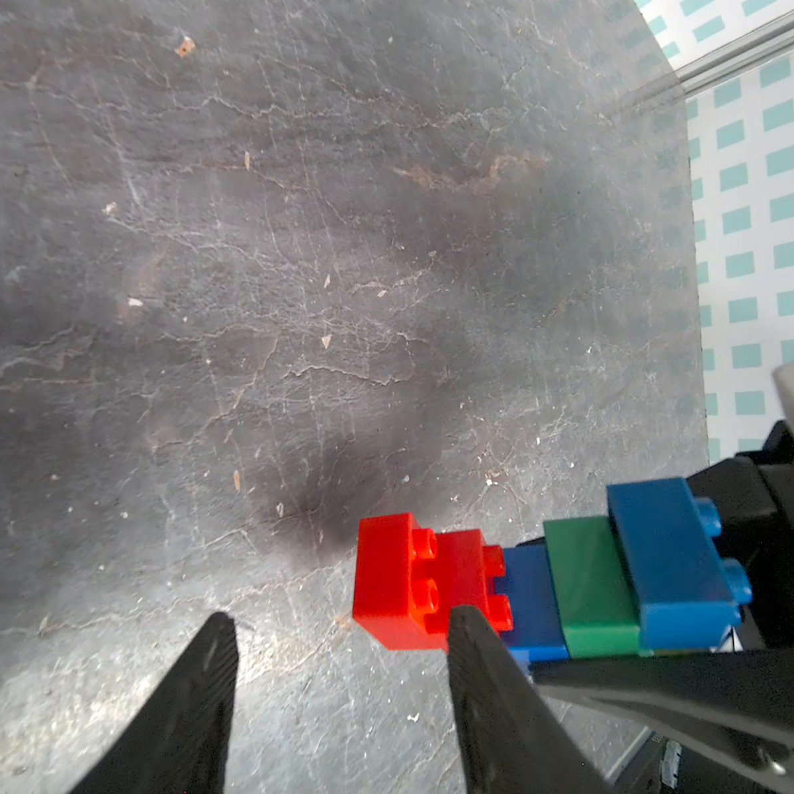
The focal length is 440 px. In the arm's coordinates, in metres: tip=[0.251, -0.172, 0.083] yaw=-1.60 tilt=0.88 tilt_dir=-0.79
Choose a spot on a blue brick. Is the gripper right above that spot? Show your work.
Blue brick: at (535, 638)
Spot straight below the gripper: (201, 568)
Gap right in the image ≈ 0.079 m
Gap up in the image ≈ -0.019 m
Image right, in the arm's axes = (cos(yaw), sin(yaw)) = (cos(-1.60), sin(-1.60)) = (-0.029, -1.000)
Image up, in the arm's axes = (-sin(yaw), cos(yaw)) = (1.000, -0.029)
Move = gap right · image right + gap up · image up = 0.079 · (-0.029, -1.000) + (-0.019) · (1.000, -0.029) = (-0.021, -0.078) m
Target = tip + move = (0.251, -0.172) + (-0.021, -0.078) = (0.230, -0.250) m
Length of the move = √((-0.021)² + (-0.078)²) = 0.081 m
Lined up (within 0.02 m)? 0.081 ≥ 0.02, so no
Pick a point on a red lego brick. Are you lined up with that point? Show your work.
Red lego brick: at (425, 572)
Spot straight below the gripper: (201, 568)
Gap right in the image ≈ 0.055 m
Gap up in the image ≈ 0.000 m
Image right, in the arm's axes = (cos(yaw), sin(yaw)) = (cos(-1.60), sin(-1.60)) = (-0.029, -1.000)
Image up, in the arm's axes = (-sin(yaw), cos(yaw)) = (1.000, -0.029)
Move = gap right · image right + gap up · image up = 0.055 · (-0.029, -1.000) + 0.000 · (1.000, -0.029) = (-0.002, -0.055) m
Target = tip + move = (0.251, -0.172) + (-0.002, -0.055) = (0.249, -0.227) m
Length of the move = √((-0.002)² + (-0.055)²) = 0.055 m
Lined up (within 0.02 m)? 0.055 ≥ 0.02, so no
